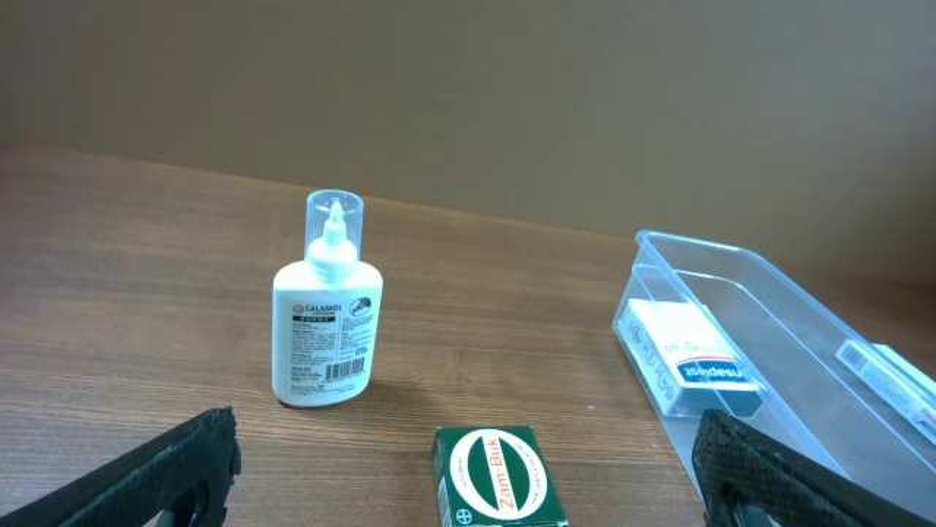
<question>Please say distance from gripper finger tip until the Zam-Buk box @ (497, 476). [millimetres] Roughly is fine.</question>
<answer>188mm</answer>
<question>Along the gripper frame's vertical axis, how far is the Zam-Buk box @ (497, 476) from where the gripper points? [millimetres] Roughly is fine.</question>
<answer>149mm down</answer>
